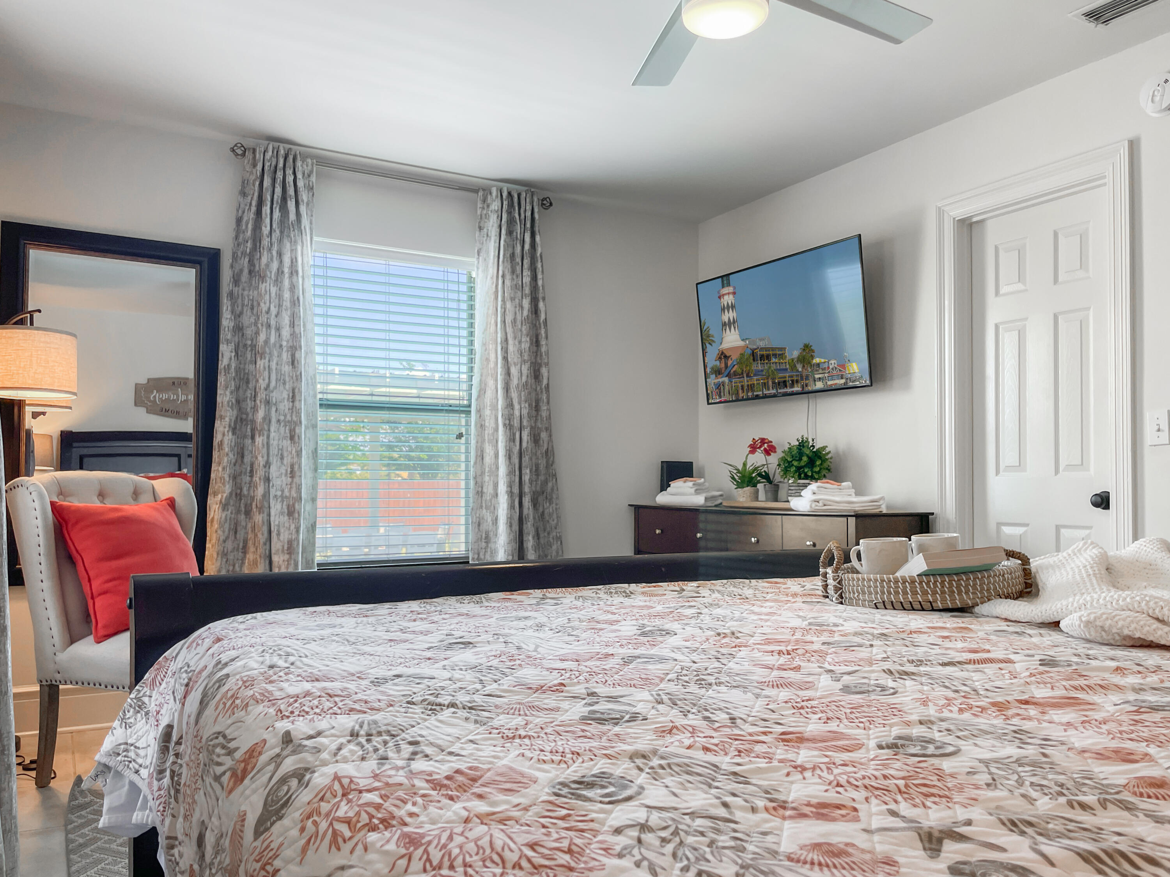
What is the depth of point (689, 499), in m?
4.530
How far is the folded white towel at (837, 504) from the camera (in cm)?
370.1
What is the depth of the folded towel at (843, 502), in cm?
370.1
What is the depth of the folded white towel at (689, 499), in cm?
457.0
